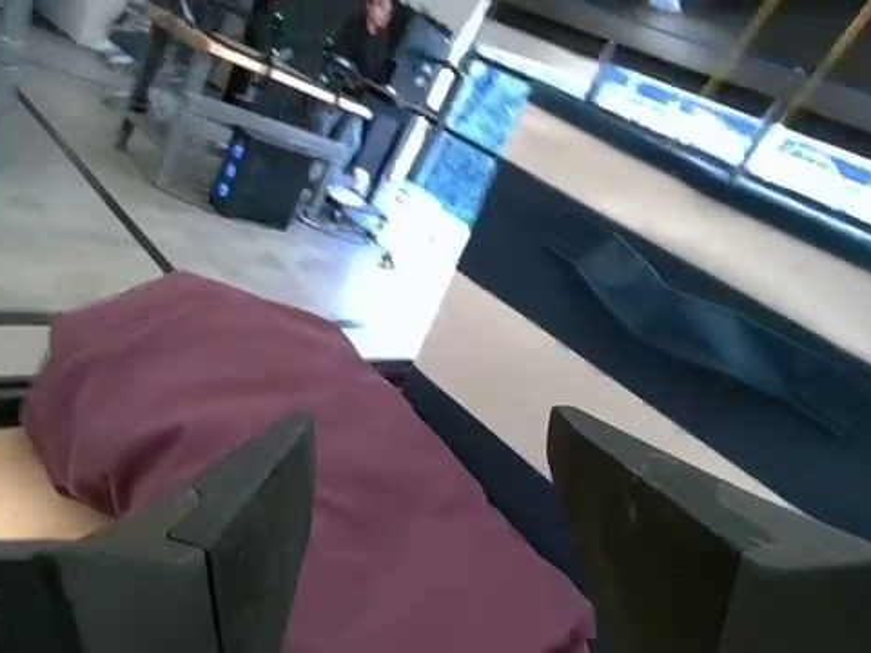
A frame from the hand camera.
required lateral move for the cloth at column 218, row 399:
left
the cloth at column 218, row 399 along-axis offset from the fingertips (m):
0.126
